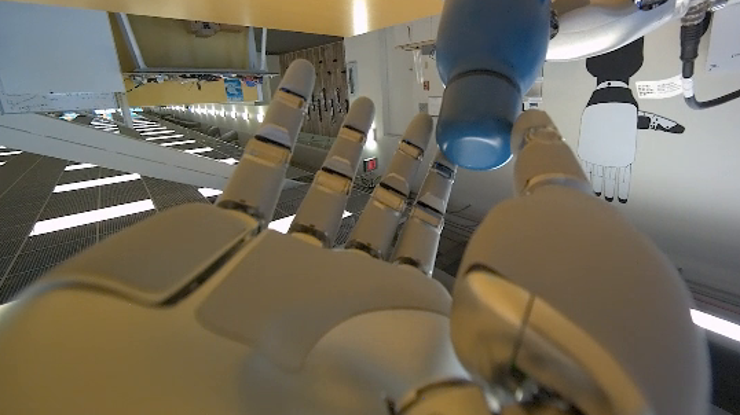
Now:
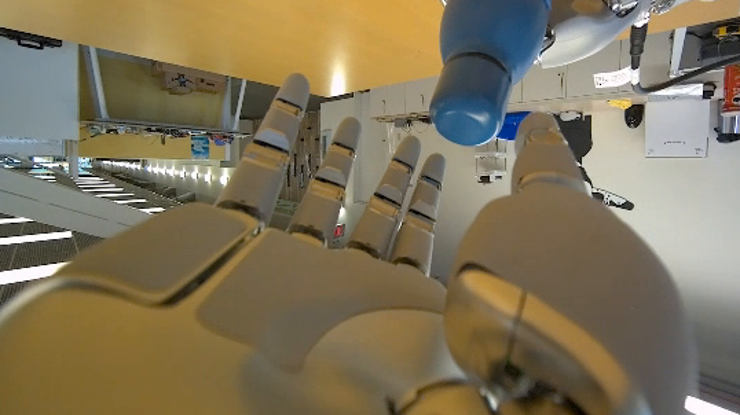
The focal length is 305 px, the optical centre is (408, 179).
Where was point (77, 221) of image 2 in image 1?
[139, 166]
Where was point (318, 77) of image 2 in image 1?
[338, 20]
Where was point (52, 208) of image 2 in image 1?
[119, 155]
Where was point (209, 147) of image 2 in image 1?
[242, 89]
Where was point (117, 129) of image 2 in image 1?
[156, 78]
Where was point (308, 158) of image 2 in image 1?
[337, 93]
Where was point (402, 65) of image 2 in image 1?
[424, 1]
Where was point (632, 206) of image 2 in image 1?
[682, 130]
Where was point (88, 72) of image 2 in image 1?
[119, 24]
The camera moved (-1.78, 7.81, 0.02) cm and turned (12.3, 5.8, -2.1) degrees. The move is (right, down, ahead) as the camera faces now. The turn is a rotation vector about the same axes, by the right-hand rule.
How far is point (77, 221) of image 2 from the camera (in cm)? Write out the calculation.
In image 1: (139, 166)
Lens distortion: small
Without the rotation = (139, 166) rotated by (-12.3, -5.8, 2.1) degrees = (74, 222)
Parallax in x = 74 - 77 = -3 px, too small to triangulate
Depth ≈ 415.3 cm
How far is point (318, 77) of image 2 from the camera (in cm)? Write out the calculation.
In image 1: (338, 20)
Lens distortion: small, but non-square pixels can throw off triangulation
Depth ≈ 153.6 cm
